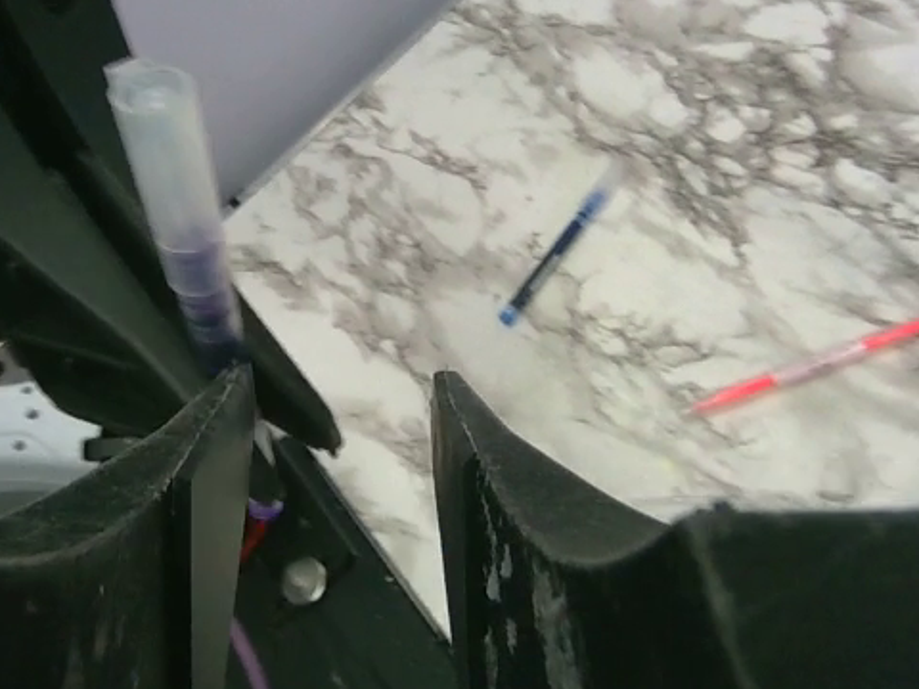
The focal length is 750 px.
Q1. A person stands across from the camera looking straight at it. To that person, is the pink-red pen at (822, 364) on the left or right side of the blue pen at (560, 253)?
A1. Left.

Q2. If the image's left-right axis were reversed, which side of the blue pen at (560, 253) would the pink-red pen at (822, 364) be on: left or right?
A2. Left.

